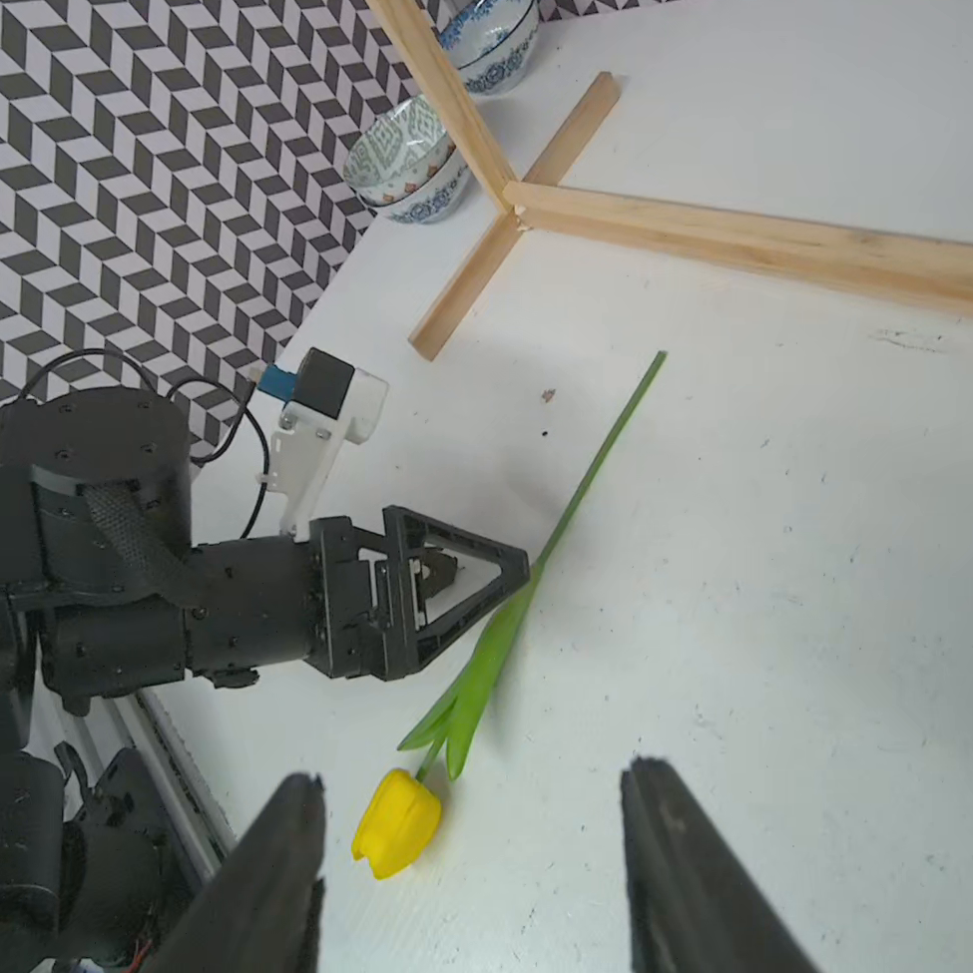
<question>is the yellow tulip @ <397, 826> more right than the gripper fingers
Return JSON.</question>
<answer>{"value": false}</answer>
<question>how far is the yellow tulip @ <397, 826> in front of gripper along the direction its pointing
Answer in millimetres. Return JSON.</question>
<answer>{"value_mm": 137}</answer>
